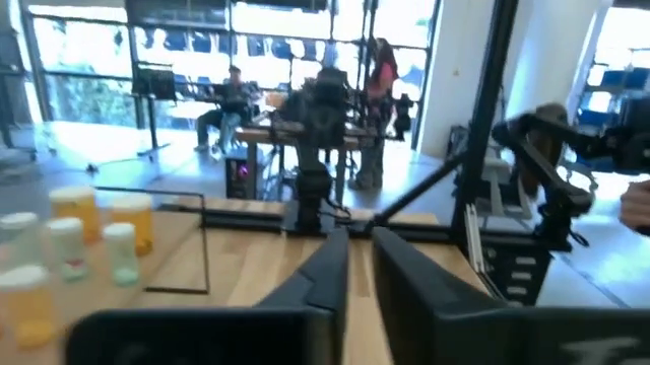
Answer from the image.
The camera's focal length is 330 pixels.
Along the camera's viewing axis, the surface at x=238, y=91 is 3.95 metres out.
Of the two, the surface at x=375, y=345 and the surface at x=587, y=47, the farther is the surface at x=587, y=47.
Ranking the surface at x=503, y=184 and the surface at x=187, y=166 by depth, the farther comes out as the surface at x=187, y=166.
